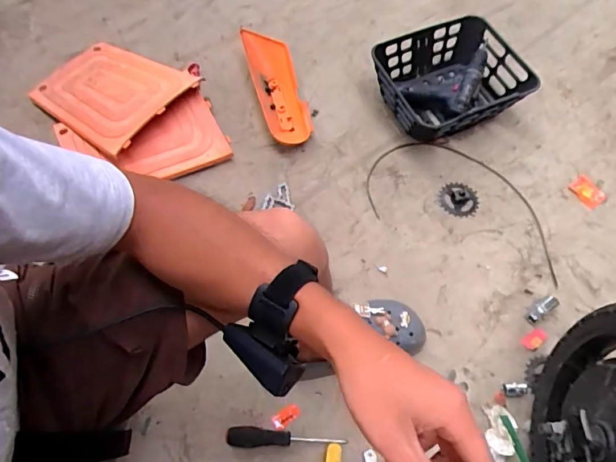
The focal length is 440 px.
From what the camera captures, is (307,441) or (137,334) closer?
(137,334)

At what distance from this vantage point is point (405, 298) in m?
0.874

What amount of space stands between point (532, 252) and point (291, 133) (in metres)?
0.579

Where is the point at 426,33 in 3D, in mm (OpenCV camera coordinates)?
(280, -470, 1055)

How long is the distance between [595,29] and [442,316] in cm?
97.0

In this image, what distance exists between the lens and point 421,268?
2.936 feet

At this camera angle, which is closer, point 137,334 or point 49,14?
point 137,334

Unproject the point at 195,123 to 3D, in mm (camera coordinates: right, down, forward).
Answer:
(-255, -245, 1008)

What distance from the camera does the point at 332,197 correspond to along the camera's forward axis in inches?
38.11

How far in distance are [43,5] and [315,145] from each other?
0.912m

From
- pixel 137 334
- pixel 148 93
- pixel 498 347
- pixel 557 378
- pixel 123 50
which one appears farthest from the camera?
pixel 123 50

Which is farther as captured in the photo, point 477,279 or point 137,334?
point 477,279

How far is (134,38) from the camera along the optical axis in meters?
1.204

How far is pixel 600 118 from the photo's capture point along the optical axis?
1079 millimetres

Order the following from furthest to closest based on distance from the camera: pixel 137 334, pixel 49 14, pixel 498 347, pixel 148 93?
pixel 49 14 > pixel 148 93 > pixel 498 347 > pixel 137 334

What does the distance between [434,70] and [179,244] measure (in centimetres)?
95.4

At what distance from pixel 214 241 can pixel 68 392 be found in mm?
243

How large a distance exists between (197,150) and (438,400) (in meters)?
0.824

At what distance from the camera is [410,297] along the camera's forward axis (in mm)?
874

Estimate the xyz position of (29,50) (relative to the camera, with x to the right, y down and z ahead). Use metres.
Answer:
(-0.731, -0.474, 1.169)

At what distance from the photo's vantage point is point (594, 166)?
1.031 metres

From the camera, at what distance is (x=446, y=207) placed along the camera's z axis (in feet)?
3.169

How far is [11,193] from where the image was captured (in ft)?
0.925
